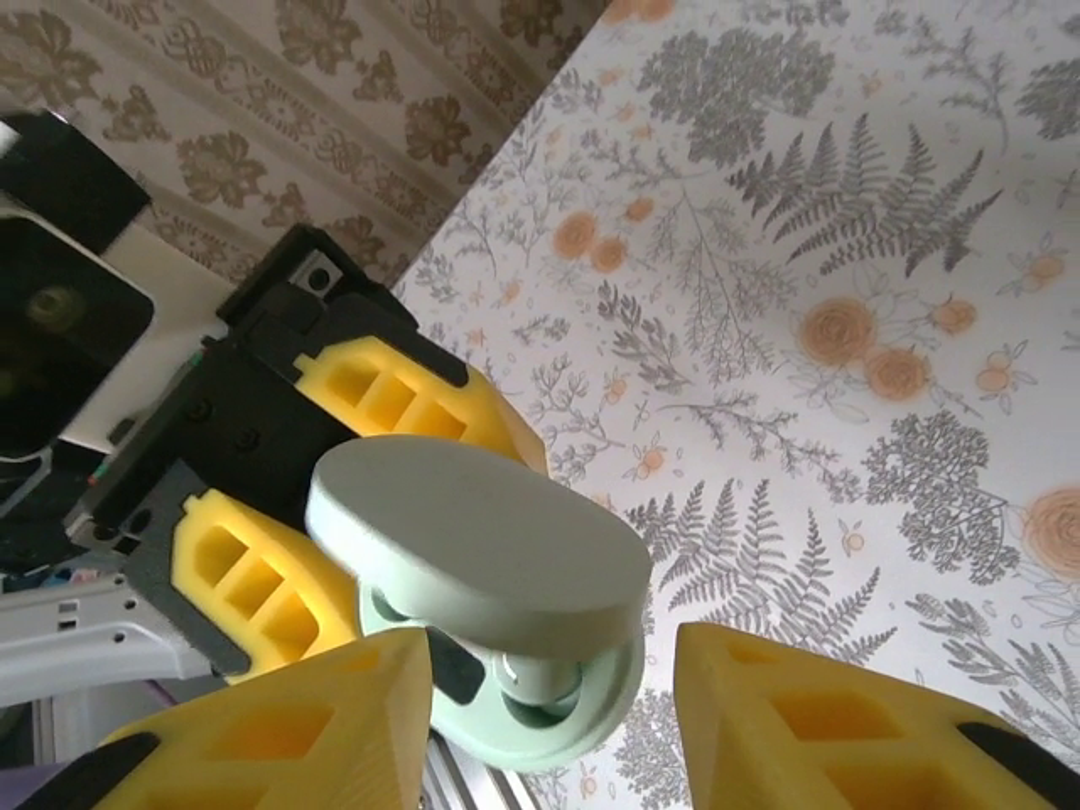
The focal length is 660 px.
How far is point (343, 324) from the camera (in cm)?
14.9
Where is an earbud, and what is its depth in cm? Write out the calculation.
Pixel: (534, 682)
Edge pixels: (496, 677), (578, 687)
Size in pixels = √((578 - 496)² + (687 - 677)²) = 83 px
Actual size ≈ 1.4 cm
Depth = focal length × actual size / size in pixels = 660 × 1.4 / 83 = 11.1 cm
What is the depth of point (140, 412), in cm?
16.2
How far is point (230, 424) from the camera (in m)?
0.161
